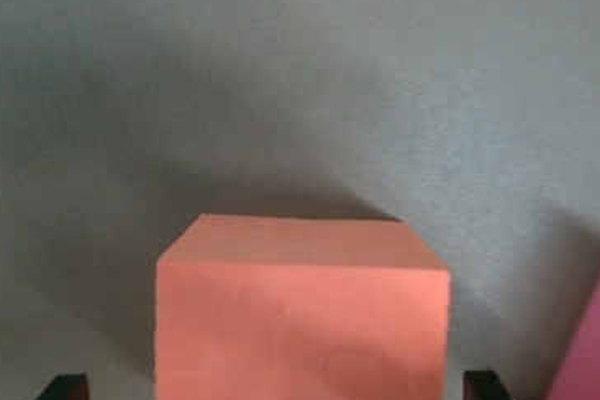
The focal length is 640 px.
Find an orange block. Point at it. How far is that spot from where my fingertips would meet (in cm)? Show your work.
Where the fingertips would meet: pixel (278, 381), depth ≈ 16.4 cm
Orange block: pixel (304, 328), depth ≈ 12.9 cm
Ahead = object depth - fingertip depth = 12.9 - 16.4 = -3.5 cm
Right of the fingertips ≈ 0.8 cm
Down from the fingertips ≈ -2.4 cm
Straight-line distance = √(ahead² + right² + down²) = √((-3.5)² + 0.8² + (-2.4)²) = 4.3 cm
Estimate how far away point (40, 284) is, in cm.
19.1
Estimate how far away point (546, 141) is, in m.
0.191
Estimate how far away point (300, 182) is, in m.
0.191
